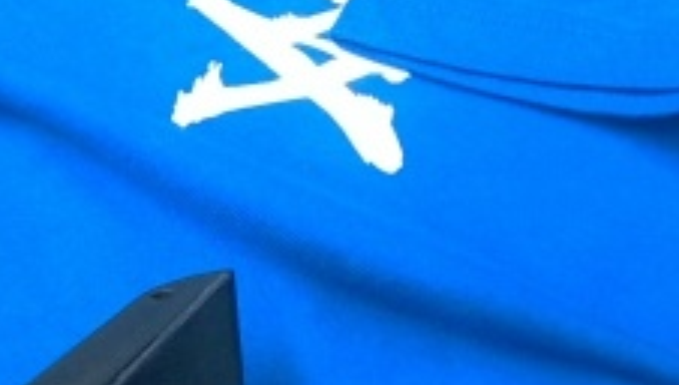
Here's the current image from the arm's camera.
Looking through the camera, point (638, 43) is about 0.117 m away.
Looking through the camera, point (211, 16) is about 0.148 m away.
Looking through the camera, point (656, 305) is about 0.092 m away.
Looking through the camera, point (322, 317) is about 0.103 m away.
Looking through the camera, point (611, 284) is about 0.095 m away.
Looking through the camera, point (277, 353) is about 0.101 m away.
